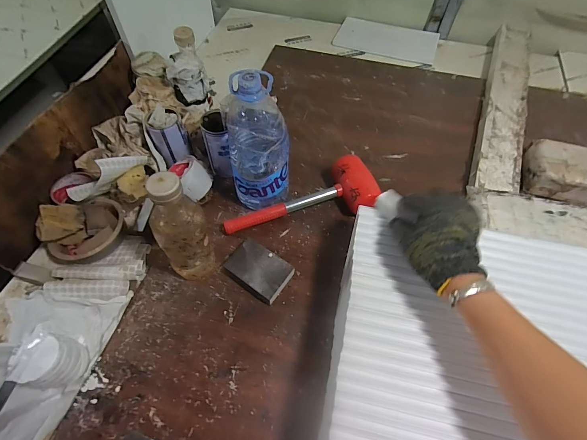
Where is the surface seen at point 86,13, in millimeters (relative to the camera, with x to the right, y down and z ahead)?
(-726, -723, 1097)

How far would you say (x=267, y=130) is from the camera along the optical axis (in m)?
0.489

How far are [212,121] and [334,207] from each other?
0.910ft

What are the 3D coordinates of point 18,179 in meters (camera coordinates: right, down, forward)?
(-0.500, -0.074, 0.559)

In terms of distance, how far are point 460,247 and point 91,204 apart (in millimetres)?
627

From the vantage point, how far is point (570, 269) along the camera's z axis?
0.502 m

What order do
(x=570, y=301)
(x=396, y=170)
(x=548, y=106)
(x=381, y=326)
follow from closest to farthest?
1. (x=381, y=326)
2. (x=570, y=301)
3. (x=396, y=170)
4. (x=548, y=106)

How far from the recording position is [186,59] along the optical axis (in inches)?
24.44

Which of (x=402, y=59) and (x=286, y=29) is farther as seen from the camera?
(x=286, y=29)

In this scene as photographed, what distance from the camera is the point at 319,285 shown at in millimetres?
532

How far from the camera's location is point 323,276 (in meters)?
0.540

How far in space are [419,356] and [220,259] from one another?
1.143 feet

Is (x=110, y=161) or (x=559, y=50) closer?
(x=110, y=161)

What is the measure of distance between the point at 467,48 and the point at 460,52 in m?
0.036

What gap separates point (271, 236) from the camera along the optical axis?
58.6cm

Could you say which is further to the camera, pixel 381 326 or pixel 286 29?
pixel 286 29

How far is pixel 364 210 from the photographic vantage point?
1.563 ft

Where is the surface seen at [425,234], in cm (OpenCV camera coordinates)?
(15.3, 1.7, 36.9)

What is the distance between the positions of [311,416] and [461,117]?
72.7cm

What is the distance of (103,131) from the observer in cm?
67.4

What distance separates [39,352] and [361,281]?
0.454m

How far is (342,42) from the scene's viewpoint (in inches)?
38.73

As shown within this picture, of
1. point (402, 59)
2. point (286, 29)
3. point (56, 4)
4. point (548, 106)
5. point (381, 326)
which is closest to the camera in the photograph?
point (381, 326)
